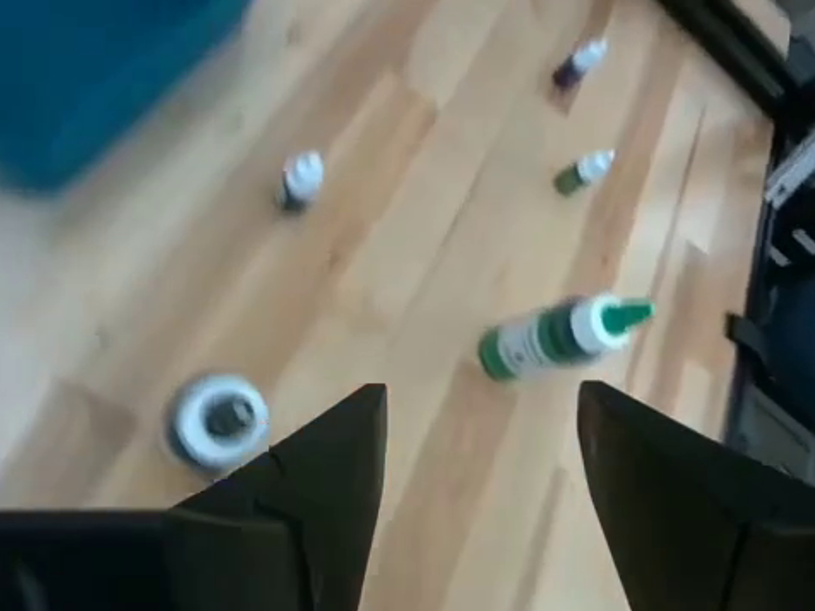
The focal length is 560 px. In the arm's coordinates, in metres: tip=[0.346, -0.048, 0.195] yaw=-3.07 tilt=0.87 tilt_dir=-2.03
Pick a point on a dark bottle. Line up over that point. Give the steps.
Dark bottle: pixel (216, 420)
Where the gripper would land: (251, 480)
Offset right in the picture ≈ -0.021 m
Offset up in the picture ≈ 0.026 m
Picture right, in the arm's axes = (cos(yaw), sin(yaw)) = (cos(-3.07), sin(-3.07)) = (-0.997, -0.072)
Picture up, in the arm's axes = (-sin(yaw), cos(yaw)) = (0.072, -0.997)
Move = offset right * picture right + offset up * picture up = -0.021 * (-0.997, -0.072) + 0.026 * (0.072, -0.997) = (0.023, -0.024) m
New position = tip + move = (0.346, -0.048) + (0.023, -0.024) = (0.369, -0.072) m
Distance to move = sqrt(0.023^2 + (-0.024)^2) = 0.033 m
Lined up before moving (within 0.02 m)? 0.033 >= 0.02, so no
